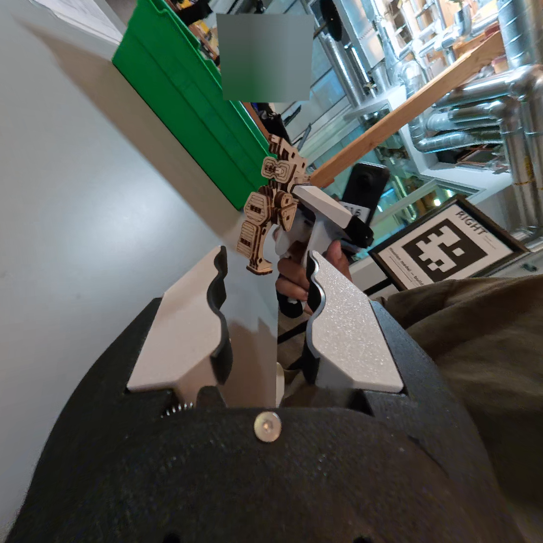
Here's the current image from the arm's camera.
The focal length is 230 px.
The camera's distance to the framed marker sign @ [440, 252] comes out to 0.679 m.
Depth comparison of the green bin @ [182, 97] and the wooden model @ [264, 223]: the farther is the green bin.
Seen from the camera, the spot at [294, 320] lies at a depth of 1.850 m.
